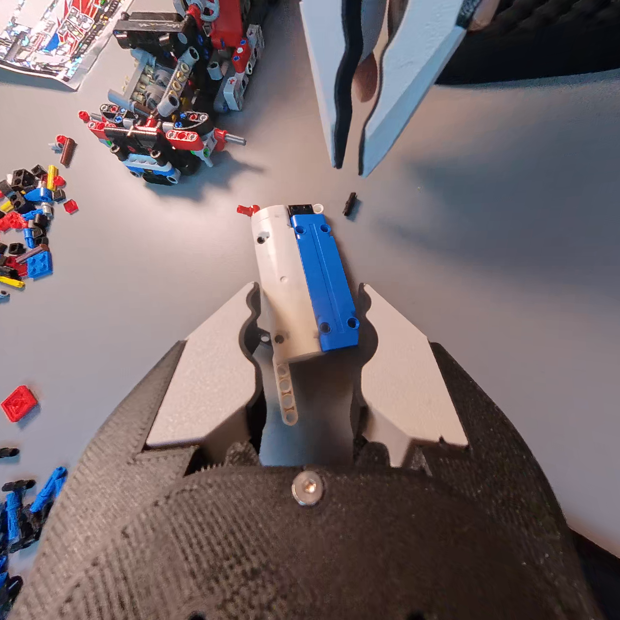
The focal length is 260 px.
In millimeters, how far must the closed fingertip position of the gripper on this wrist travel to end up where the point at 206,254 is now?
81

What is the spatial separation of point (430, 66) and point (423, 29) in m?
0.011

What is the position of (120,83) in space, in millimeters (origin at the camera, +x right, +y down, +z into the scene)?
(-169, -202, 233)

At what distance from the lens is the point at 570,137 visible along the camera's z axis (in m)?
0.169

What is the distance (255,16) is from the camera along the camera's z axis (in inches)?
8.46

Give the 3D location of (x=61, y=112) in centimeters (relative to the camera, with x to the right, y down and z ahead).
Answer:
(-22.2, -17.7, 23.3)

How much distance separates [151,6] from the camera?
0.827 feet

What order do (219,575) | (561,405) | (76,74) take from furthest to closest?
1. (76,74)
2. (561,405)
3. (219,575)

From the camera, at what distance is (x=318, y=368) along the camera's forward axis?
6.07 inches

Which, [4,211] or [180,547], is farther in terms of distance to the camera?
[4,211]

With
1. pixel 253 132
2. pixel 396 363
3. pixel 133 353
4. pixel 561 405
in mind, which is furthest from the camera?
pixel 253 132

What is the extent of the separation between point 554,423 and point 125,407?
0.617ft

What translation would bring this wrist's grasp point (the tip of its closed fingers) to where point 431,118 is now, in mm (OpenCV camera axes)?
(87, -122, 33)

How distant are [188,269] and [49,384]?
117mm

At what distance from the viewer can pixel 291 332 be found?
0.140m

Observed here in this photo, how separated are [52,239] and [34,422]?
133mm

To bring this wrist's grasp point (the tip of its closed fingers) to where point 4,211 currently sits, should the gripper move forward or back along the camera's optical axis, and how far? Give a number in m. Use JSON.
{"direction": "forward", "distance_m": 0.058}

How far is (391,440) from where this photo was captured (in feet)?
0.216

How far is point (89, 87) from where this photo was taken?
23.7 centimetres

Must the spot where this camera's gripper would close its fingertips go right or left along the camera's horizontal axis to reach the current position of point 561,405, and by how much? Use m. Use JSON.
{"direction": "right", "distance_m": 0.130}

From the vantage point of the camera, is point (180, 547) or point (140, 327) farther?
point (140, 327)

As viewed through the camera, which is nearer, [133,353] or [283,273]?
[283,273]

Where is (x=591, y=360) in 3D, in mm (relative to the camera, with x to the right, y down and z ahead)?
(149, 27, 138)

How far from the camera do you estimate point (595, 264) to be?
0.488 ft

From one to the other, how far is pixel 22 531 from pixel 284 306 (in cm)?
19.5

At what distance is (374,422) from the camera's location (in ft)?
0.226
